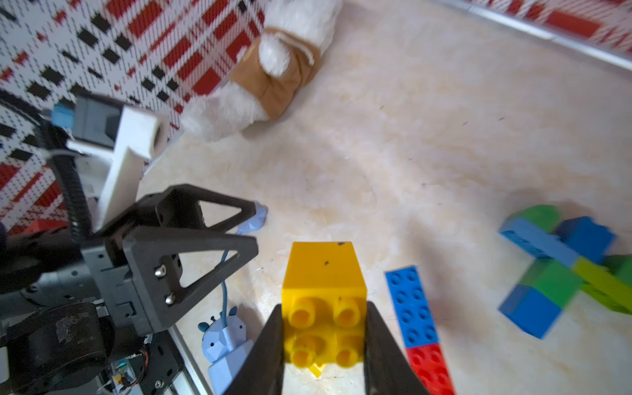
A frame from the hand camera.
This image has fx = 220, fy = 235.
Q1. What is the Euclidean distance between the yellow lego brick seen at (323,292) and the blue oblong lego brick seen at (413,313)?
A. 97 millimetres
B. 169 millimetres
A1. B. 169 millimetres

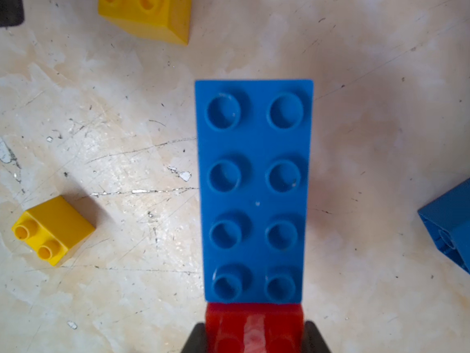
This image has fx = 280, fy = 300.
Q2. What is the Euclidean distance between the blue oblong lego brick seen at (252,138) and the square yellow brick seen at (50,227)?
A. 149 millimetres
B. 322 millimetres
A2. A. 149 millimetres

